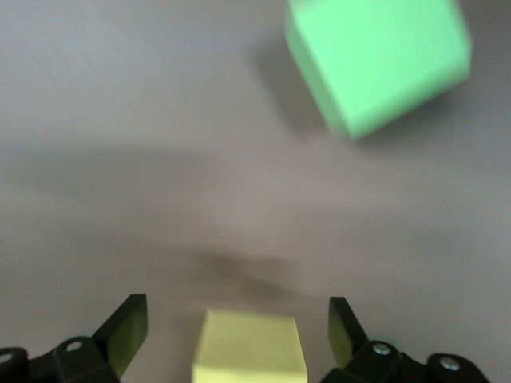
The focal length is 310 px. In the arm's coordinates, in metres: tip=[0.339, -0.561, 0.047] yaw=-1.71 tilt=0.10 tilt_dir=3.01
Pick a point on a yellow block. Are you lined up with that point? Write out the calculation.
Yellow block: pixel (249, 348)
Where the gripper would land: (243, 269)
Gap right in the image ~ 0.005 m
Gap up in the image ~ -0.032 m
Image right, in the arm's axes = (cos(yaw), sin(yaw)) = (cos(-1.71), sin(-1.71)) = (-0.139, -0.990)
Image up, in the arm's axes = (-sin(yaw), cos(yaw)) = (0.990, -0.139)
Move = gap right * image right + gap up * image up = 0.005 * (-0.139, -0.990) + (-0.032) * (0.990, -0.139) = (-0.032, -0.001) m
Goal = tip + move = (0.339, -0.561) + (-0.032, -0.001) = (0.307, -0.562) m
Distance to move = sqrt((-0.032)**2 + (-0.001)**2) = 0.032 m
Lined up (within 0.02 m)? 0.032 >= 0.02, so no
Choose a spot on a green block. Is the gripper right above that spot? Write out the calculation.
Green block: pixel (375, 60)
Where the gripper would land: (243, 269)
Gap right in the image ~ 0.064 m
Gap up in the image ~ 0.123 m
Image right, in the arm's axes = (cos(yaw), sin(yaw)) = (cos(-1.71), sin(-1.71)) = (-0.139, -0.990)
Image up, in the arm's axes = (-sin(yaw), cos(yaw)) = (0.990, -0.139)
Move = gap right * image right + gap up * image up = 0.064 * (-0.139, -0.990) + 0.123 * (0.990, -0.139) = (0.113, -0.080) m
Goal = tip + move = (0.339, -0.561) + (0.113, -0.080) = (0.452, -0.641) m
Distance to move = sqrt(0.113**2 + (-0.080)**2) = 0.138 m
Lined up (within 0.02 m)? 0.138 >= 0.02, so no
